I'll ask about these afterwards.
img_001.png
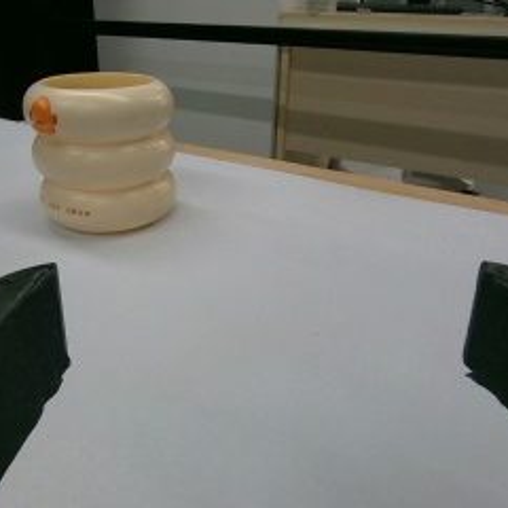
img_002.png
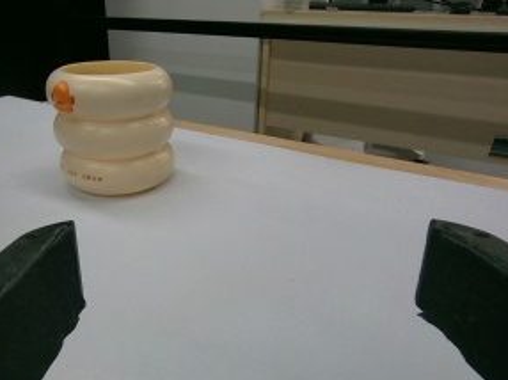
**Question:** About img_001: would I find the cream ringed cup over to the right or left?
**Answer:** left

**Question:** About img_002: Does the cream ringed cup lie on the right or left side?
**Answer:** left

